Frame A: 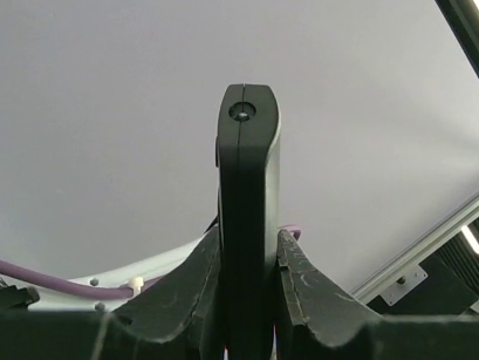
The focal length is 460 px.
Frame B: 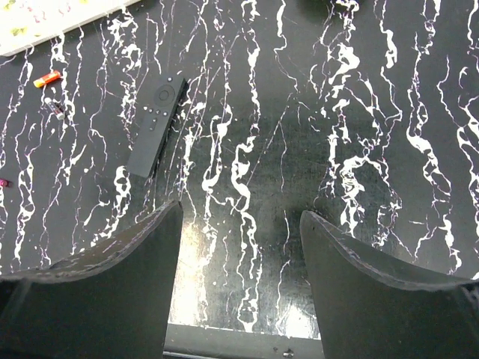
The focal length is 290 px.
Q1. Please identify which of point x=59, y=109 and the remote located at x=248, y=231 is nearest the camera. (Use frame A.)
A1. the remote located at x=248, y=231

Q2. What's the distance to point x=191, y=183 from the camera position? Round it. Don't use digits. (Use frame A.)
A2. eighty-seven centimetres

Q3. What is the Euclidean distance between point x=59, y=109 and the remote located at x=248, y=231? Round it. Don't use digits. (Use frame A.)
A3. eighty-one centimetres

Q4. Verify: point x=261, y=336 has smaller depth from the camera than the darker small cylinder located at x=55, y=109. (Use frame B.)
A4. yes

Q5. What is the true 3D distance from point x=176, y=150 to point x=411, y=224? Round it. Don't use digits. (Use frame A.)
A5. fifty centimetres

